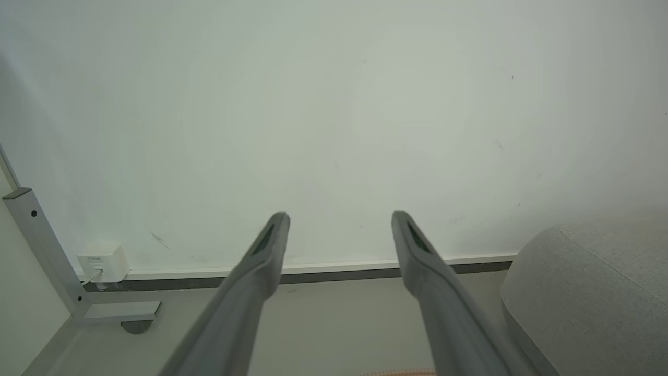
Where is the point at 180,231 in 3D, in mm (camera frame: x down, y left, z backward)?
(86, 404, -658)

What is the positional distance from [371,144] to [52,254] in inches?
28.66

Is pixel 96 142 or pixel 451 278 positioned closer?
pixel 451 278

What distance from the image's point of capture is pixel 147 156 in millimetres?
566

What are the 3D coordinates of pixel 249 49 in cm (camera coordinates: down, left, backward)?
(-29.7, 16.9, -49.9)

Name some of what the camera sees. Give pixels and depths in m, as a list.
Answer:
- seat [589, 293]: 0.412 m

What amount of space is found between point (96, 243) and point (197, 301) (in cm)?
30.3

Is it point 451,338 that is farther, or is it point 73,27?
point 73,27

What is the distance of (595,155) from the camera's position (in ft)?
2.303

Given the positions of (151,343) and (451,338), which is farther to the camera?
(151,343)

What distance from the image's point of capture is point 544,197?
2.449 ft

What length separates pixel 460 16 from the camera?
51.1 centimetres

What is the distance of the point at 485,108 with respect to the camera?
60.5 centimetres

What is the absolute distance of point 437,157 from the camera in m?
0.649

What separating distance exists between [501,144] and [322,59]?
502 millimetres

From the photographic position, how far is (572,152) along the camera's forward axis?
68.8 cm

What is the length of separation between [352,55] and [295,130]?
199 millimetres

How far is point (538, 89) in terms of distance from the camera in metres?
0.598
